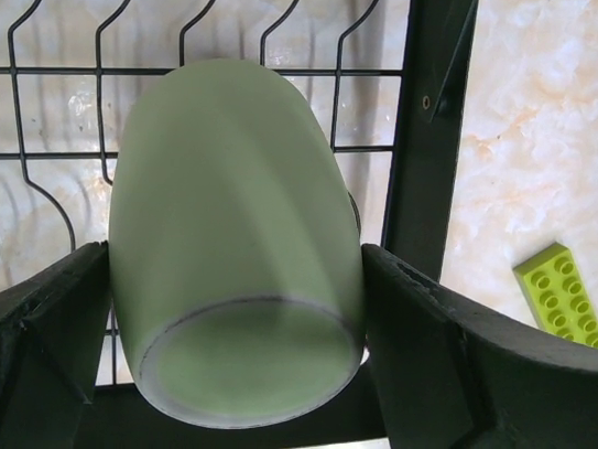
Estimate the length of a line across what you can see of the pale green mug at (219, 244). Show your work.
True span ≈ 6.6 cm
Edge pixels: (110, 254), (357, 232)
Apparent span = √((357 − 110)² + (254 − 232)²) = 248 px
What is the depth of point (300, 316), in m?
0.11
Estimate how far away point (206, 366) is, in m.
0.11
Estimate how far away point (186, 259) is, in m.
0.11
